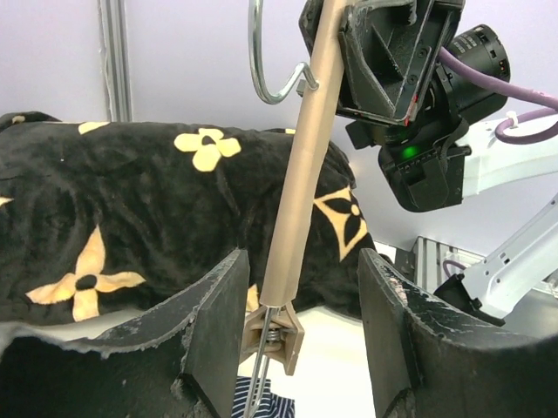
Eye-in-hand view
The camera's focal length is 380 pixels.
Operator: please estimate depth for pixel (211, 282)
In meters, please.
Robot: 0.108m
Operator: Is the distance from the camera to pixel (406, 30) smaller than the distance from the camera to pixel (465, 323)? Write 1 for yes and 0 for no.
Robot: 0
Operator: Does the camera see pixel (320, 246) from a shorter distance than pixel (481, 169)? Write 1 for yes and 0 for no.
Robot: 0
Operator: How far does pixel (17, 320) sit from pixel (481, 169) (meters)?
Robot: 0.572m
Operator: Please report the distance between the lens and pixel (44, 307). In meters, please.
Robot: 0.494m
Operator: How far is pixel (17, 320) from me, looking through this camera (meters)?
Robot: 0.499m
